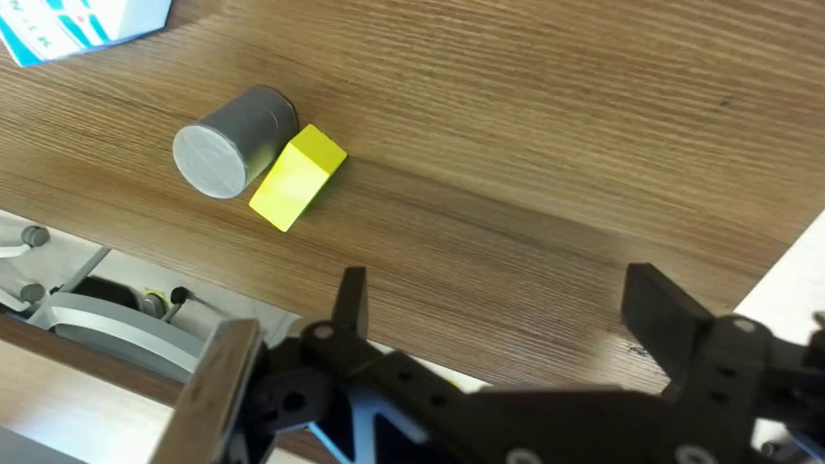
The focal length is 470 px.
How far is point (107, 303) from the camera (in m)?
0.927
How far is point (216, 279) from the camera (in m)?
0.378
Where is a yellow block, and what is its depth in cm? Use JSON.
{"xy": [296, 183], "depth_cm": 27.3}
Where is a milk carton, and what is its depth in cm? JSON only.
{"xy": [84, 28], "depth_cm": 24.3}
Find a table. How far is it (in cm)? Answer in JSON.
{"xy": [580, 129], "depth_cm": 24.3}
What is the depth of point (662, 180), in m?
0.245
